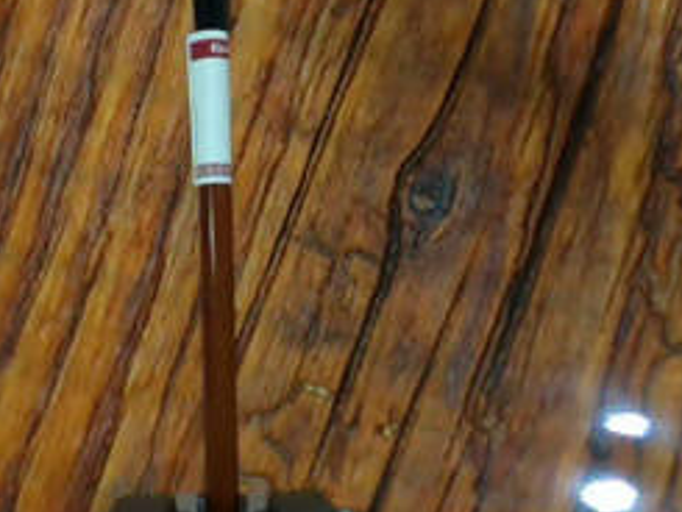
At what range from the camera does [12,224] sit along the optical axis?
19.82 inches

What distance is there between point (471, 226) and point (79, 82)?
0.172m

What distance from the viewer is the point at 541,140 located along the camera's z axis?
1.714ft

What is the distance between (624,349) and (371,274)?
10.6cm

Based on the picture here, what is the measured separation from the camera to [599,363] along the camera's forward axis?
52.0 centimetres

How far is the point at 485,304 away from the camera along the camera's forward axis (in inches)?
20.38

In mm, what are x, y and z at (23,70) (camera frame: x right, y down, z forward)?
(-131, -76, 507)

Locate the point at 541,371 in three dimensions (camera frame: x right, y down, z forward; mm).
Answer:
(80, 46, 518)

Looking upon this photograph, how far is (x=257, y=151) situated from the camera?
1.683 feet

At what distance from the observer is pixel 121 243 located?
50.7cm

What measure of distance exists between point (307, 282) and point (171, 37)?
11.6 cm

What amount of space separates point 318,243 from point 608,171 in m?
0.122

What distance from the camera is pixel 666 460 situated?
0.520m

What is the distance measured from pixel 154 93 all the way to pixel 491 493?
21.1 centimetres

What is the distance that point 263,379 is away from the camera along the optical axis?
1.671ft

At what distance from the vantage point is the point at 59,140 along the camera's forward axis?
0.507 meters

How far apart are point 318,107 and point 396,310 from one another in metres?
0.089

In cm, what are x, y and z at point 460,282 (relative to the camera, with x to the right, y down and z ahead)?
(4.8, 1.1, 51.7)
